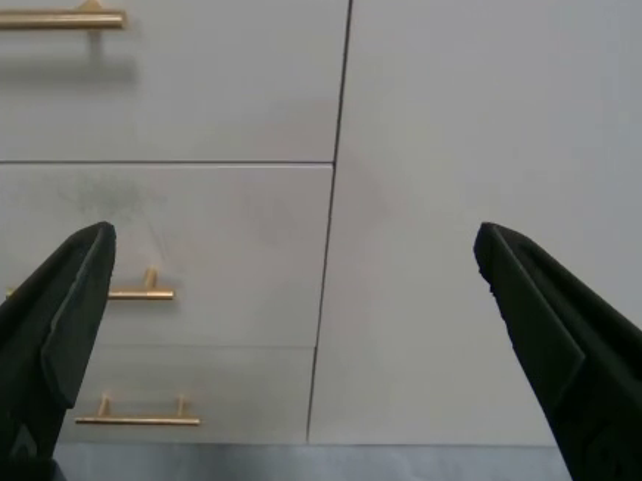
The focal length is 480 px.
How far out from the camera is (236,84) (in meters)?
0.311

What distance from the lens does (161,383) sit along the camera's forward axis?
54.4 centimetres

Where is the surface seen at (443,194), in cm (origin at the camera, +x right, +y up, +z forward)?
(9.6, 3.6, 39.6)

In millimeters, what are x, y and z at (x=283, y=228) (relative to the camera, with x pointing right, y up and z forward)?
(-32, 9, 401)

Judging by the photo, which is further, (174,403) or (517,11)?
(174,403)

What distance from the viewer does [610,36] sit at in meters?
0.320

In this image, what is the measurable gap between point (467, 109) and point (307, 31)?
0.125 metres

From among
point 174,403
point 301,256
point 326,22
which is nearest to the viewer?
point 326,22

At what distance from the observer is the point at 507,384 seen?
0.626m

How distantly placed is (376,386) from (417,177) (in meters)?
0.311

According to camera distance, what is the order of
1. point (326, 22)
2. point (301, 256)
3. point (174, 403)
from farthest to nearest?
1. point (174, 403)
2. point (301, 256)
3. point (326, 22)

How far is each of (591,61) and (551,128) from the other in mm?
50

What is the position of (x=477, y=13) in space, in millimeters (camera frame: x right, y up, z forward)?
(92, 135, 300)

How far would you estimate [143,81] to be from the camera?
0.301 meters

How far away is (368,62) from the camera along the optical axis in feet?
1.032

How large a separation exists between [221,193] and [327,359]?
0.843 feet

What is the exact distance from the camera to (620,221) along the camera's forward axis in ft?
1.443

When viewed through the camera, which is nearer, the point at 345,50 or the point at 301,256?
the point at 345,50

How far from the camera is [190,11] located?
27.7cm

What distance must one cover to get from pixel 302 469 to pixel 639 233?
0.535 meters

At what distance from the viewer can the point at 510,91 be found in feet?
1.114

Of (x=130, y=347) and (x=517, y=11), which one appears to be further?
(x=130, y=347)

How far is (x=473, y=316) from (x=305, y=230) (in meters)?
0.222
